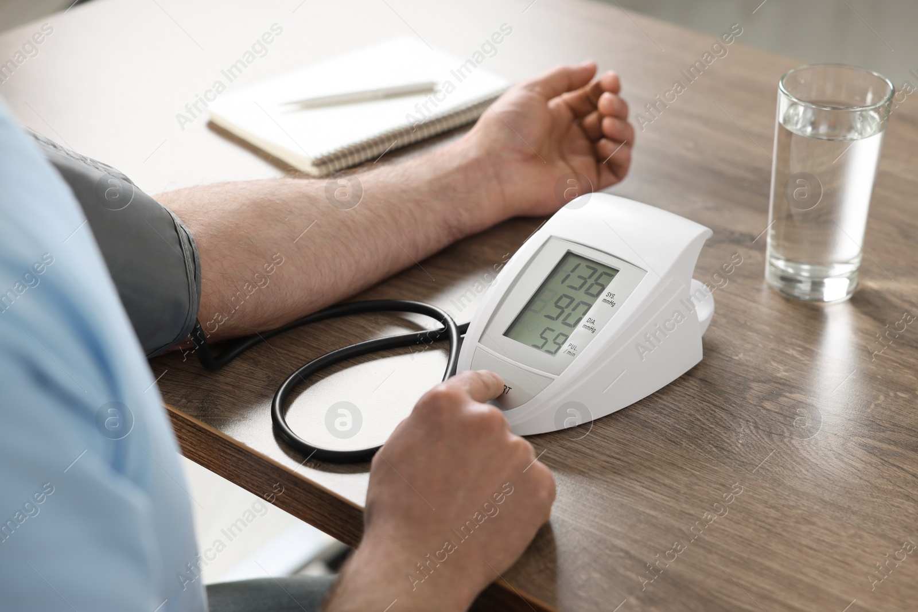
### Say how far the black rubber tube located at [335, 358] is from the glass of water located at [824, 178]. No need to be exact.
Around 0.27 m

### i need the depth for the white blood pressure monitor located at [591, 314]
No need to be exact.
Around 0.58 m

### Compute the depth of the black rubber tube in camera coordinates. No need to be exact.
Around 0.61 m

